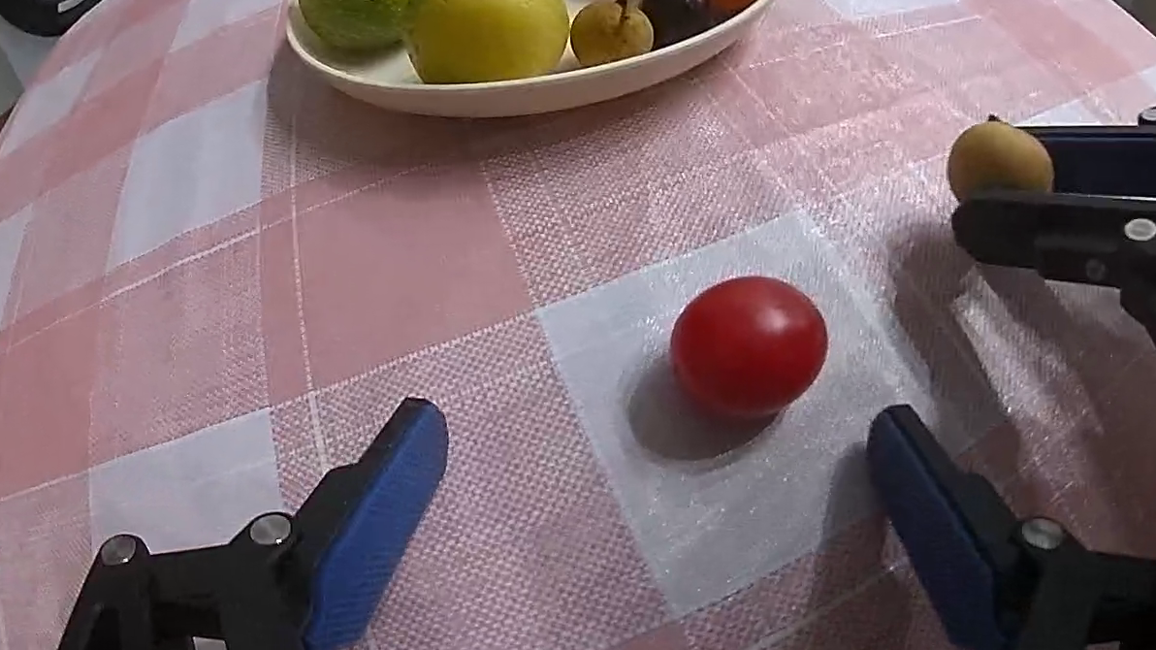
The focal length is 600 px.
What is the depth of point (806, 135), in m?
0.19
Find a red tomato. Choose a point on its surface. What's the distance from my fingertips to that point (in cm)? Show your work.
Where the fingertips would meet: pixel (655, 401), depth ≈ 13.1 cm
Red tomato: pixel (748, 346), depth ≈ 11.8 cm
Ahead = object depth − fingertip depth = 11.8 − 13.1 = -1.3 cm
Right of the fingertips ≈ 1.9 cm
Down from the fingertips ≈ -1.5 cm
Distance = √(ahead² + right² + down²) = √((-1.3)² + 1.9² + (-1.5)²) = 2.7 cm
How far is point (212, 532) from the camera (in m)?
0.11
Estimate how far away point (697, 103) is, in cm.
20.1
